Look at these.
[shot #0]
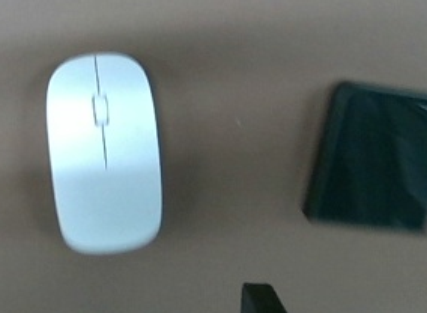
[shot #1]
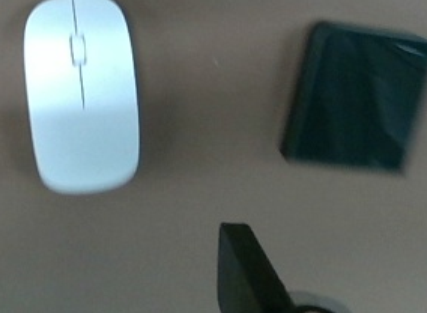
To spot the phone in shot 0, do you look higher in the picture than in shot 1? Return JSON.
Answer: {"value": "no"}
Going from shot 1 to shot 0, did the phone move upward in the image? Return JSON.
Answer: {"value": "no"}
